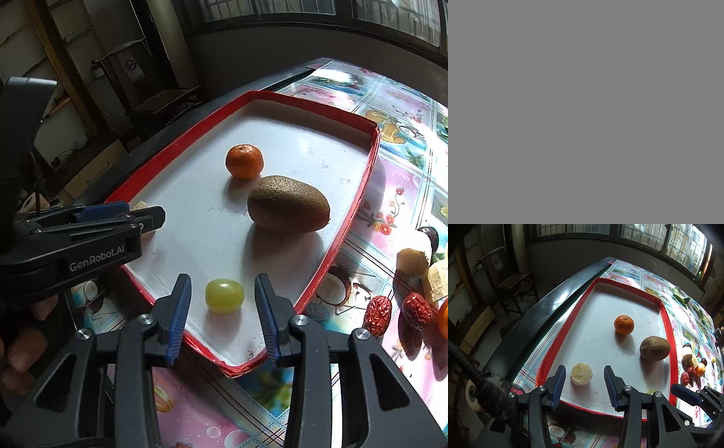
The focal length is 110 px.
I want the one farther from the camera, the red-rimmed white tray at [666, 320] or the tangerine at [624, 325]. the red-rimmed white tray
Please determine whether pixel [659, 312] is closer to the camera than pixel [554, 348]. no
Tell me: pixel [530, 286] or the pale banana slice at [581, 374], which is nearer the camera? the pale banana slice at [581, 374]
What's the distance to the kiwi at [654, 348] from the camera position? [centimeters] 12.9 cm
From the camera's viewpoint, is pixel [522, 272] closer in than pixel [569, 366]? no
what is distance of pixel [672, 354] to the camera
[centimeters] 14.6 cm
